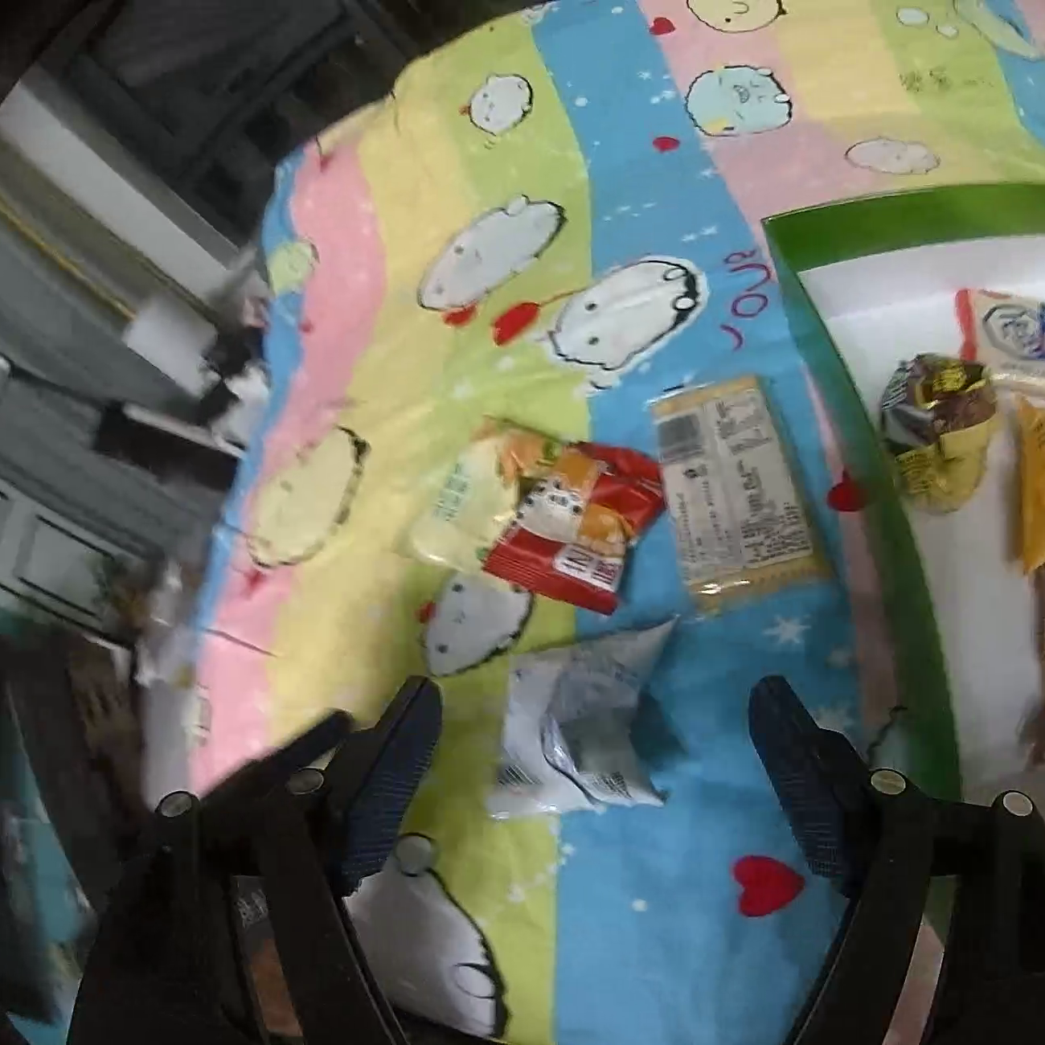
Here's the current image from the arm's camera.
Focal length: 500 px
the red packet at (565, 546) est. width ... 5.1 cm
